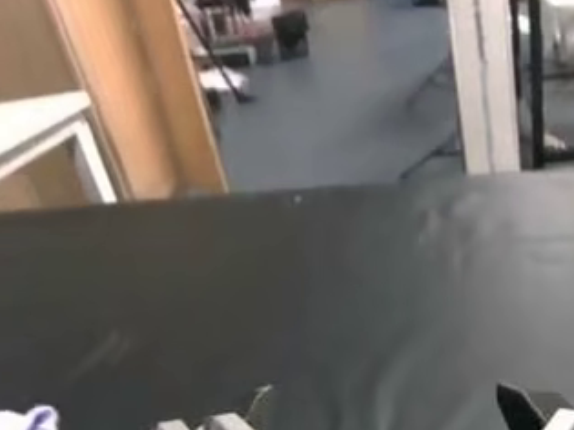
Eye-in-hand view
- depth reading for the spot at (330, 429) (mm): 317
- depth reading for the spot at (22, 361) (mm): 449
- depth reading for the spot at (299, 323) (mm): 410
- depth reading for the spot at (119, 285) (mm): 519
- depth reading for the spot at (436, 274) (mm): 422
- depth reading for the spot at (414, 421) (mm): 306
